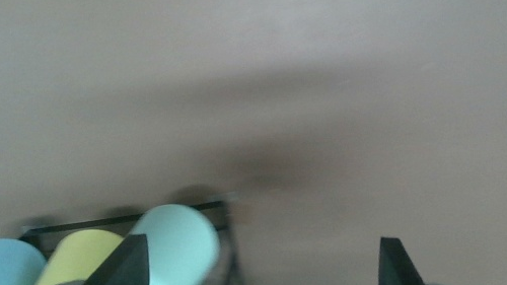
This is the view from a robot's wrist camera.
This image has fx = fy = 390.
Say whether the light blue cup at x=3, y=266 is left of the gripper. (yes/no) yes
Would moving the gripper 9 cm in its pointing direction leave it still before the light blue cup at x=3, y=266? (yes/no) yes
